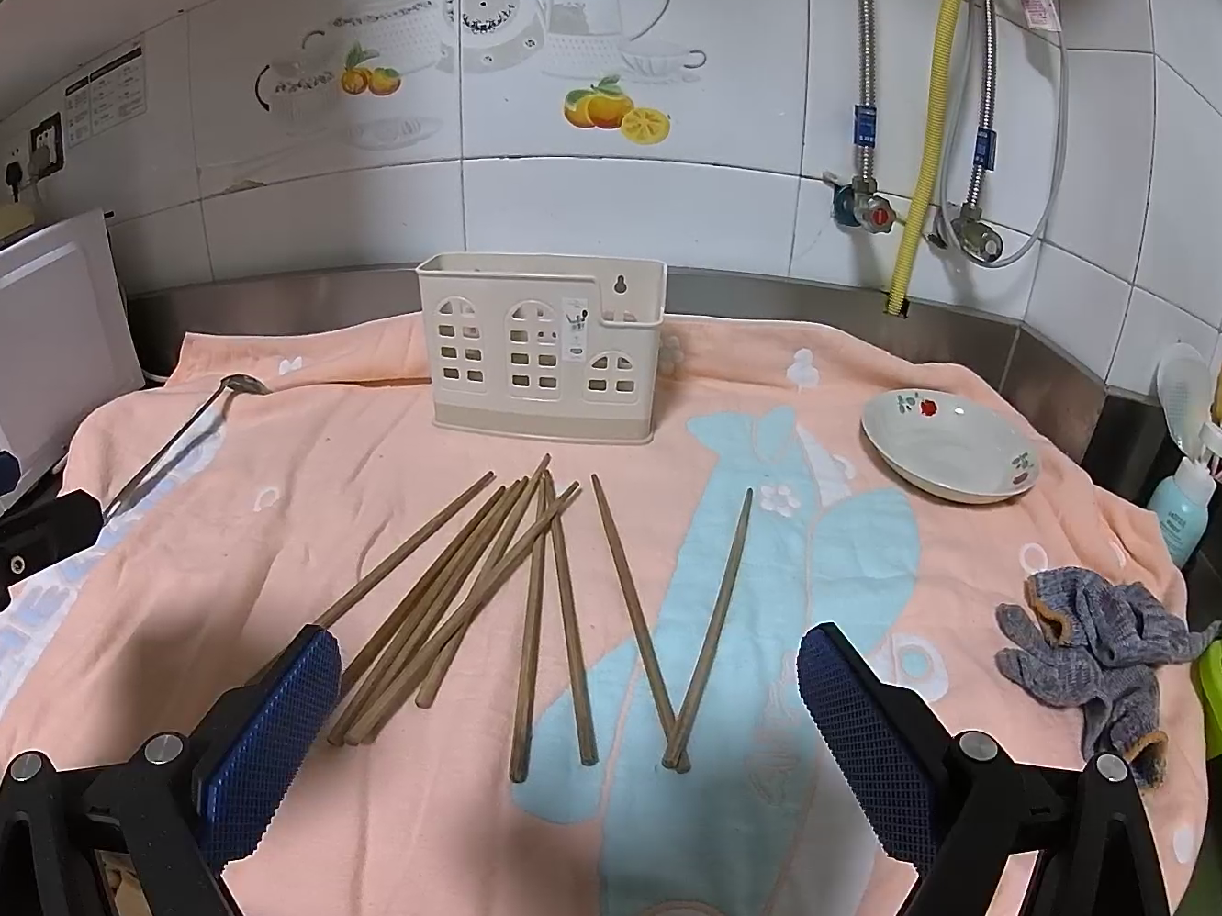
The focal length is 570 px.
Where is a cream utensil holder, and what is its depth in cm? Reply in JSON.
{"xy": [539, 348], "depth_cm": 43.2}
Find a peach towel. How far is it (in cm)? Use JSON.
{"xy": [346, 857], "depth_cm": 19.2}
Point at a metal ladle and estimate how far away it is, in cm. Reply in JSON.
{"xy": [185, 430], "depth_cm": 46.9}
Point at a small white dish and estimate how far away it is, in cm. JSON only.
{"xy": [947, 444], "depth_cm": 45.9}
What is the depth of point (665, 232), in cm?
51.4
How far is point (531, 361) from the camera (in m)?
0.439
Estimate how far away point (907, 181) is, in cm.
44.2
